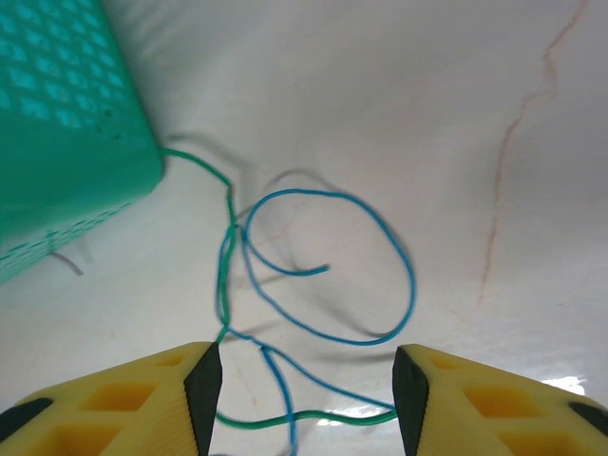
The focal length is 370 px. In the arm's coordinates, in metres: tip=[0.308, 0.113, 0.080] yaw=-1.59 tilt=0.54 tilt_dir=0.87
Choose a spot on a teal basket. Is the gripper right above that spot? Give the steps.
Teal basket: at (81, 157)
Where the gripper would land: (375, 290)
Gap right in the picture ≈ -0.093 m
Gap up in the picture ≈ 0.053 m
Picture right, in the arm's axes = (cos(yaw), sin(yaw)) = (cos(-1.59), sin(-1.59)) = (-0.019, -1.000)
Picture up, in the arm's axes = (-sin(yaw), cos(yaw)) = (1.000, -0.019)
Move = gap right × picture right + gap up × picture up = -0.093 × (-0.019, -1.000) + 0.053 × (1.000, -0.019) = (0.055, 0.092) m
New position = tip + move = (0.308, 0.113) + (0.055, 0.092) = (0.363, 0.205) m
Distance to move = √(0.055² + 0.092²) = 0.107 m
Lined up (within 0.02 m)? 0.107 ≥ 0.02, so no
